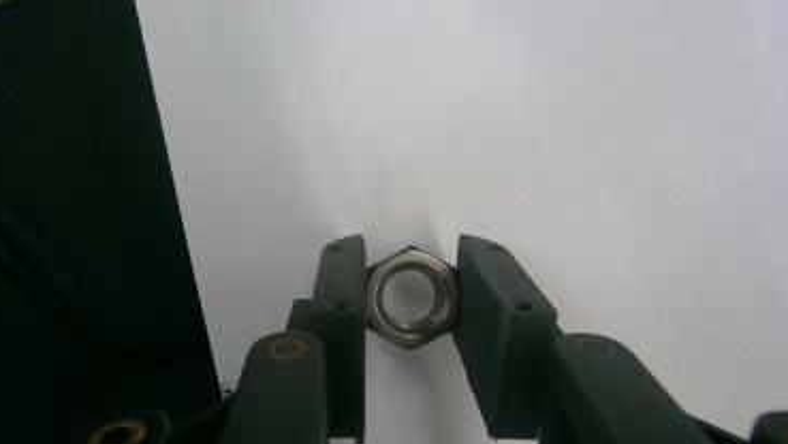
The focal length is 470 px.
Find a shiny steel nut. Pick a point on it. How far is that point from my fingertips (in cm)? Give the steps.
Where the fingertips would meet: pixel (405, 282), depth ≈ 11.2 cm
Shiny steel nut: pixel (408, 336), depth ≈ 9.3 cm
Forward = object depth - fingertip depth = 9.3 - 11.2 = -1.9 cm
Right of the fingertips ≈ -0.1 cm
Down from the fingertips ≈ 1.0 cm
Distance = sqrt(forward^2 + right^2 + down^2) = sqrt((-1.9)^2 + (-0.1)^2 + 1.0^2) = 2.1 cm
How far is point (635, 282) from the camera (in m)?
0.121
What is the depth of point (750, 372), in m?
0.119
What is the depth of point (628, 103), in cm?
12.4
